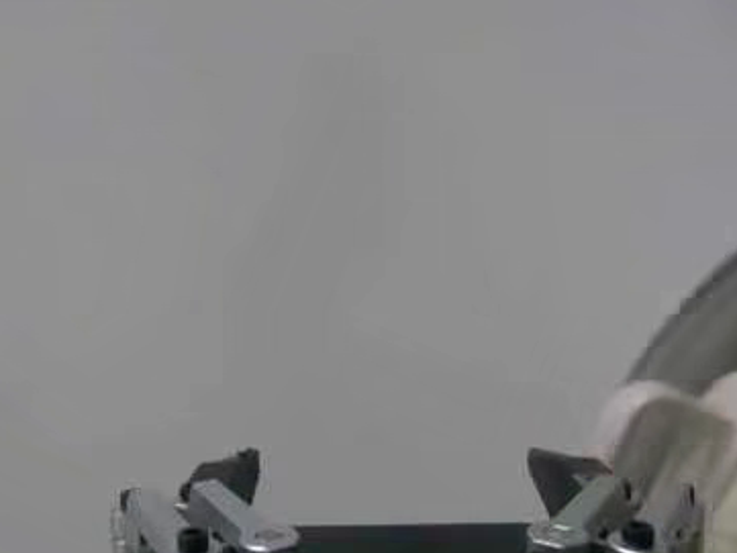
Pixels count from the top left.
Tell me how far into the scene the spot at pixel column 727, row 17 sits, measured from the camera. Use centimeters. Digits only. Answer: 59.0
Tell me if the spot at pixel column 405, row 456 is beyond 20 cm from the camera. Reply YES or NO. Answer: YES.
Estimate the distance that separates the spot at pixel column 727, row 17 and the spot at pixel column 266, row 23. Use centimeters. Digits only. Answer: 40.0
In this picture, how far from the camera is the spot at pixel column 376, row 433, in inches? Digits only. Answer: 22.6
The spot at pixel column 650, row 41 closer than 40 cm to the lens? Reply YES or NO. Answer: NO.
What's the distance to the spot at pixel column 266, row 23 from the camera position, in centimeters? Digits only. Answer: 58.7
